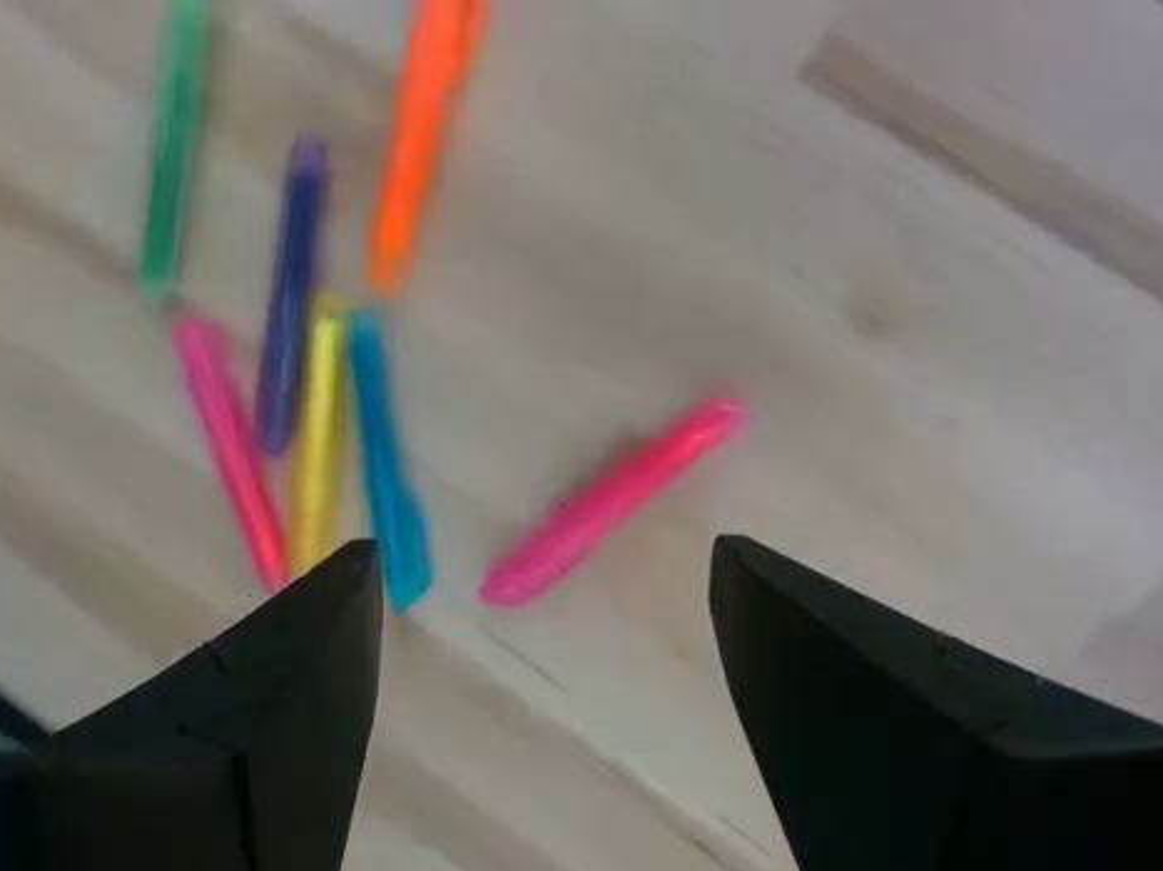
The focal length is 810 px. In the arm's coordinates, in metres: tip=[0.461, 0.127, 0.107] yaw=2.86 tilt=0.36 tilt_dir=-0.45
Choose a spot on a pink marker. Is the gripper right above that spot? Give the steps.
Pink marker: at (616, 496)
Spot straight below the gripper: (677, 397)
Gap right in the image ~ -0.013 m
Gap up in the image ~ -0.027 m
Image right, in the arm's axes = (cos(yaw), sin(yaw)) = (cos(2.86), sin(2.86)) = (-0.961, 0.278)
Image up, in the arm's axes = (-sin(yaw), cos(yaw)) = (-0.278, -0.961)
Move = gap right * image right + gap up * image up = -0.013 * (-0.961, 0.278) + (-0.027) * (-0.278, -0.961) = (0.020, 0.022) m
Target = tip + move = (0.461, 0.127) + (0.020, 0.022) = (0.481, 0.149) m
Length of the move = sqrt(0.020**2 + 0.022**2) = 0.030 m
Lined up (within 0.02 m)? 0.030 >= 0.02, so no
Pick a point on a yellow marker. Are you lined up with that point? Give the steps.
Yellow marker: at (322, 439)
Spot straight below the gripper: (677, 397)
Gap right in the image ~ -0.099 m
Gap up in the image ~ -0.019 m
Image right, in the arm's axes = (cos(yaw), sin(yaw)) = (cos(2.86), sin(2.86)) = (-0.961, 0.278)
Image up, in the arm's axes = (-sin(yaw), cos(yaw)) = (-0.278, -0.961)
Move = gap right * image right + gap up * image up = -0.099 * (-0.961, 0.278) + (-0.019) * (-0.278, -0.961) = (0.100, -0.009) m
Target = tip + move = (0.461, 0.127) + (0.100, -0.009) = (0.561, 0.118) m
Length of the move = sqrt(0.100**2 + (-0.009)**2) = 0.100 m
Lined up (within 0.02 m)? 0.100 >= 0.02, so no
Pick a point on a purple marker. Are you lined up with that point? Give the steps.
Purple marker: at (305, 163)
Spot straight below the gripper: (677, 397)
Gap right in the image ~ -0.102 m
Gap up in the image ~ 0.058 m
Image right, in the arm's axes = (cos(yaw), sin(yaw)) = (cos(2.86), sin(2.86)) = (-0.961, 0.278)
Image up, in the arm's axes = (-sin(yaw), cos(yaw)) = (-0.278, -0.961)
Move = gap right * image right + gap up * image up = -0.102 * (-0.961, 0.278) + 0.058 * (-0.278, -0.961) = (0.082, -0.084) m
Target = tip + move = (0.461, 0.127) + (0.082, -0.084) = (0.543, 0.043) m
Length of the move = sqrt(0.082**2 + (-0.084)**2) = 0.117 m
Lined up (within 0.02 m)? 0.117 >= 0.02, so no
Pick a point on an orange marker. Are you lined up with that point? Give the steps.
Orange marker: at (427, 108)
Spot straight below the gripper: (677, 397)
Gap right in the image ~ -0.065 m
Gap up in the image ~ 0.070 m
Image right, in the arm's axes = (cos(yaw), sin(yaw)) = (cos(2.86), sin(2.86)) = (-0.961, 0.278)
Image up, in the arm's axes = (-sin(yaw), cos(yaw)) = (-0.278, -0.961)
Move = gap right * image right + gap up * image up = -0.065 * (-0.961, 0.278) + 0.070 * (-0.278, -0.961) = (0.043, -0.085) m
Target = tip + move = (0.461, 0.127) + (0.043, -0.085) = (0.504, 0.042) m
Length of the move = sqrt(0.043**2 + (-0.085)**2) = 0.095 m
Lined up (within 0.02 m)? 0.095 >= 0.02, so no
